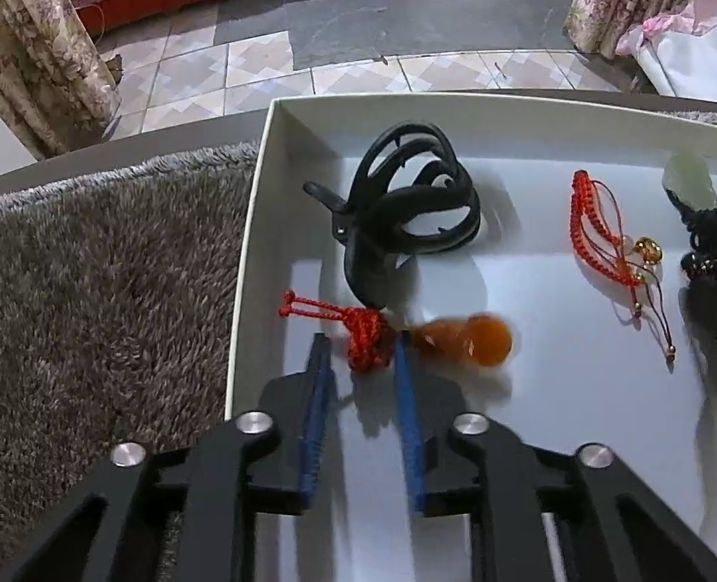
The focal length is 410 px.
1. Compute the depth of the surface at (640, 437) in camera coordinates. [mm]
The depth of the surface at (640, 437) is 130 mm.
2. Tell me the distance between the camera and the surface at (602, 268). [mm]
The picture puts the surface at (602, 268) at a depth of 150 mm.
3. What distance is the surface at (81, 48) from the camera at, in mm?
The camera's distance to the surface at (81, 48) comes out to 975 mm.
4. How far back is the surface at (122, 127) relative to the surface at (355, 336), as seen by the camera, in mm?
How much farther the surface at (122, 127) is than the surface at (355, 336) from the camera: 1147 mm.
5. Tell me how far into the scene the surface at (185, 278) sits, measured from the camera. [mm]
The camera's distance to the surface at (185, 278) comes out to 162 mm.
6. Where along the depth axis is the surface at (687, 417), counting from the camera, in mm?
The range from the camera to the surface at (687, 417) is 130 mm.
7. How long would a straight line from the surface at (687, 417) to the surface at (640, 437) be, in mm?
The estimated distance from the surface at (640, 437) to the surface at (687, 417) is 28 mm.
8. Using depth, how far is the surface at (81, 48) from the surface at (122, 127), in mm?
Going straight from the surface at (81, 48) to the surface at (122, 127) covers 363 mm.
